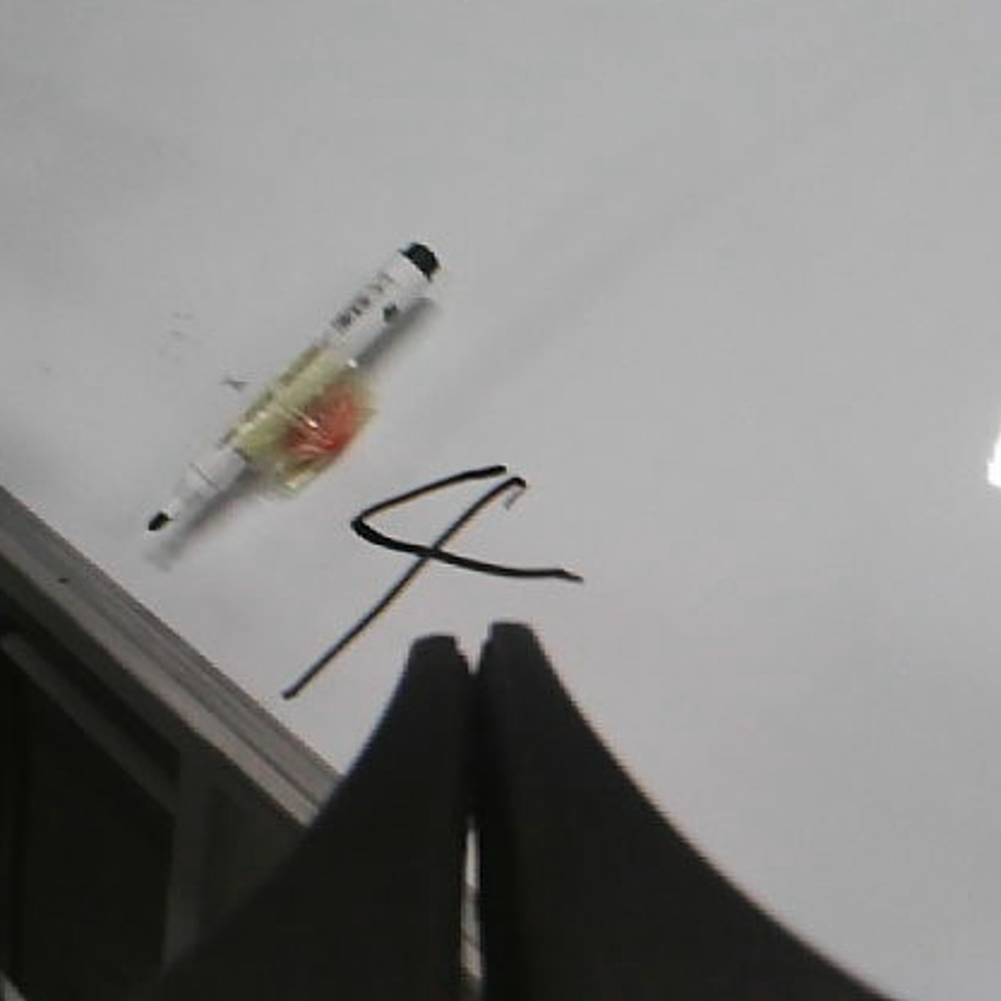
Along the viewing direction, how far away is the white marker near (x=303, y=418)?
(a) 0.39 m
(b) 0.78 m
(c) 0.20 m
a

